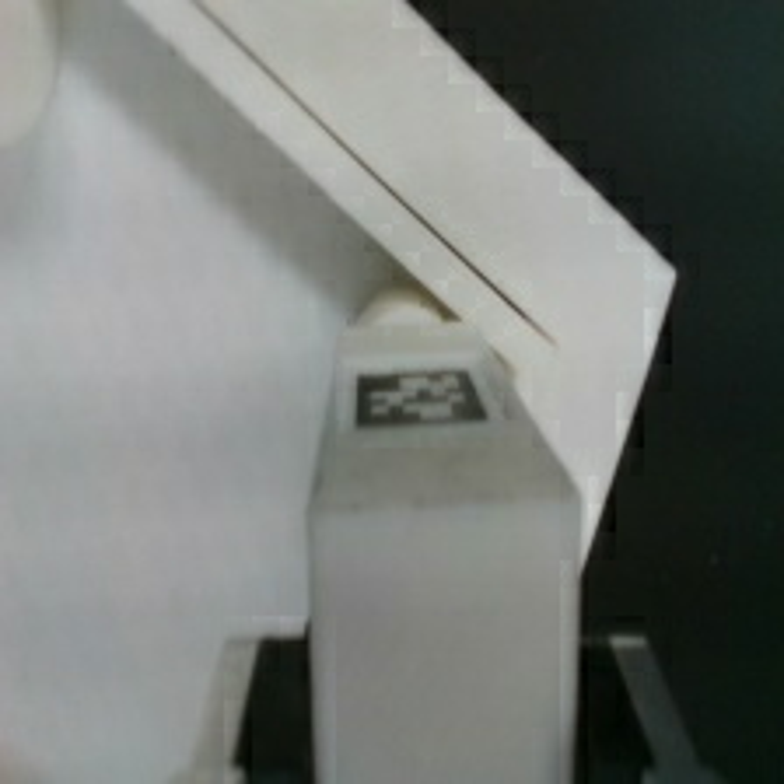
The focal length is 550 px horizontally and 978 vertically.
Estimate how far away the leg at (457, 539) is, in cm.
6.4
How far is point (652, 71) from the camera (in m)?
0.146
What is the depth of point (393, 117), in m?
0.117
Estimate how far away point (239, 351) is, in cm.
14.8
